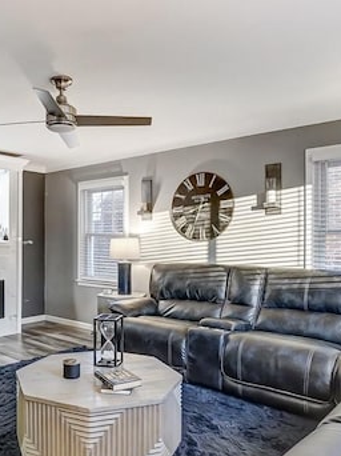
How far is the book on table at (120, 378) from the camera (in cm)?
225.0
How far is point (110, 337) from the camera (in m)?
2.65
